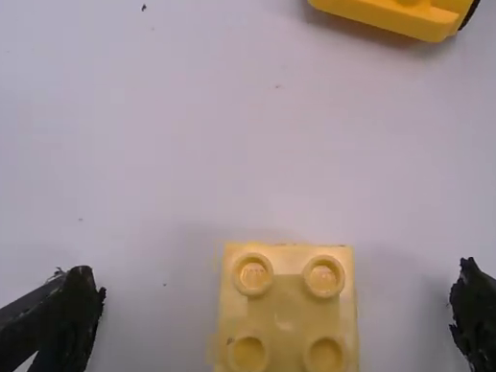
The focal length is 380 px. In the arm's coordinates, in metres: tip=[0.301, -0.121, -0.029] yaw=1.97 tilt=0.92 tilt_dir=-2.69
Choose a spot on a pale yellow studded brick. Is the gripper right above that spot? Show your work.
Pale yellow studded brick: pixel (287, 322)
Spot straight below the gripper: (273, 288)
Error right in the picture ≈ 0.004 m
Error up in the picture ≈ -0.008 m
Picture right, in the arm's axes = (cos(yaw), sin(yaw)) = (cos(1.97), sin(1.97)) = (-0.389, 0.921)
Picture up, in the arm's axes = (-sin(yaw), cos(yaw)) = (-0.921, -0.389)
Move = error right × picture right + error up × picture up = 0.004 × (-0.389, 0.921) + (-0.008) × (-0.921, -0.389) = (0.006, 0.007) m
Target = tip + move = (0.301, -0.121) + (0.006, 0.007) = (0.307, -0.114) m
Length of the move = √(0.006² + 0.007²) = 0.009 m
Lined up (within 0.02 m)? 0.009 < 0.02, so yes
